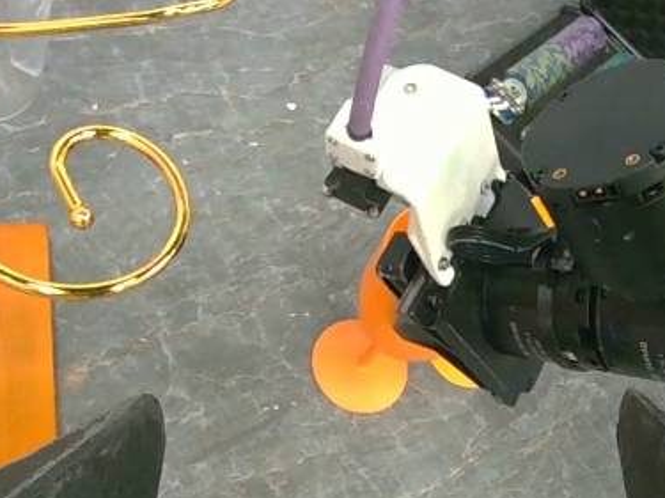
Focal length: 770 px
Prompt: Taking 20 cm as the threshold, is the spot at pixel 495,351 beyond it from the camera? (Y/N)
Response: Y

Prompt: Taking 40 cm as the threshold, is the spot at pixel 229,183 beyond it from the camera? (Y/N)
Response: Y

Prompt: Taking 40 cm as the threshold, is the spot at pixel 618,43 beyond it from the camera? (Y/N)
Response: Y

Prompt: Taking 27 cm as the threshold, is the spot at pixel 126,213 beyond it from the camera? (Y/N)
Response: Y

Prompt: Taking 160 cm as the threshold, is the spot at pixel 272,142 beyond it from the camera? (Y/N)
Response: N

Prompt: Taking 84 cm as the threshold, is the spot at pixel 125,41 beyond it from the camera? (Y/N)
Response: N

